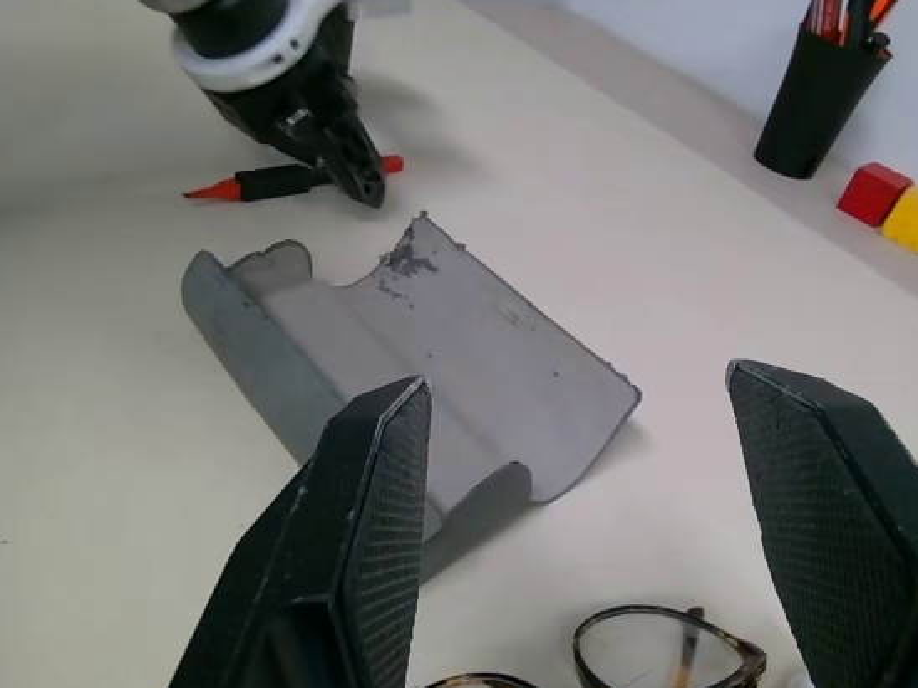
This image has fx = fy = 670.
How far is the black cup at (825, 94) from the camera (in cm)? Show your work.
Actual size ≈ 11.5 cm
Endpoints: (795, 177), (843, 47)
Size in the image = √((843 − 795)² + (177 − 47)²) = 139 px
Depth = focal length × actual size / size in the image = 670 × 11.5 / 139 = 55.4 cm
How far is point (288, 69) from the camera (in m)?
0.315
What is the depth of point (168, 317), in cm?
27.9
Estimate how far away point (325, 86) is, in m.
0.332
